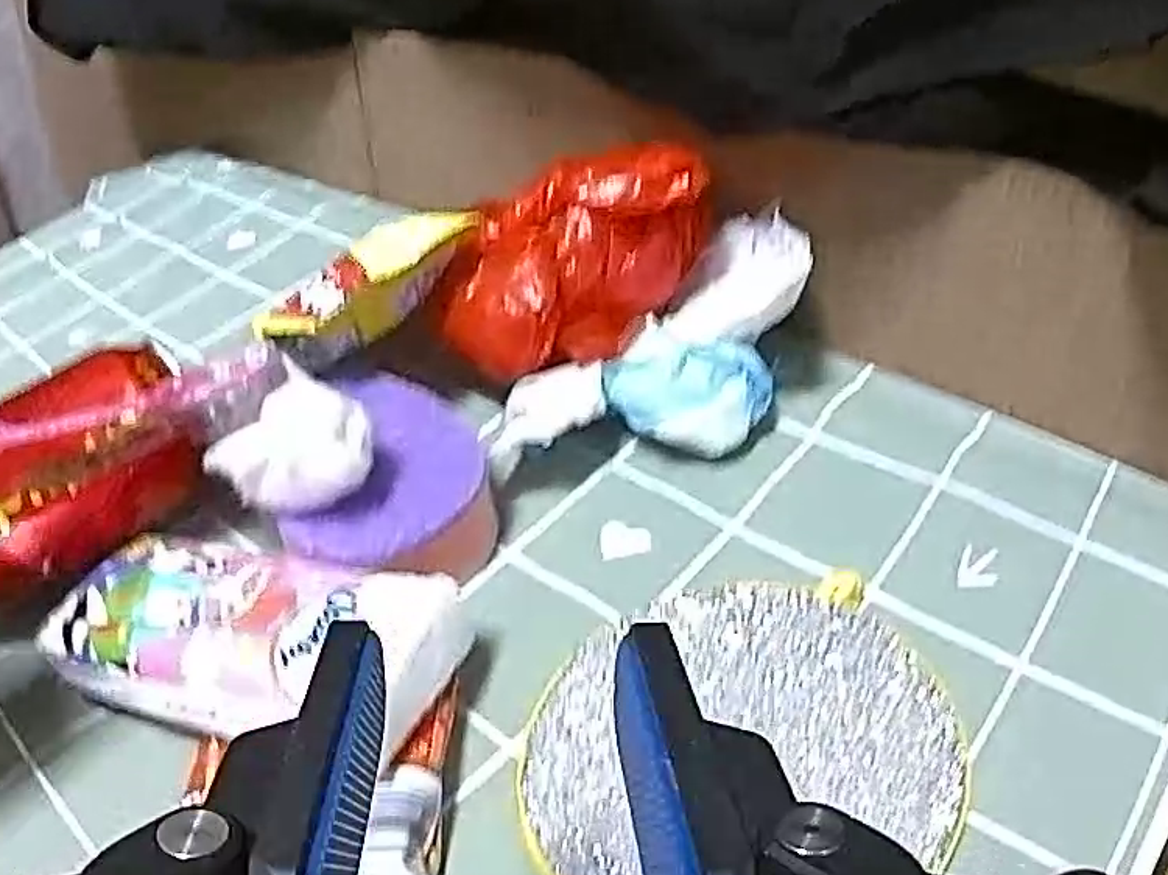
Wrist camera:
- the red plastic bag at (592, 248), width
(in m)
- About 0.097 m
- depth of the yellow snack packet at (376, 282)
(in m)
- About 0.307 m
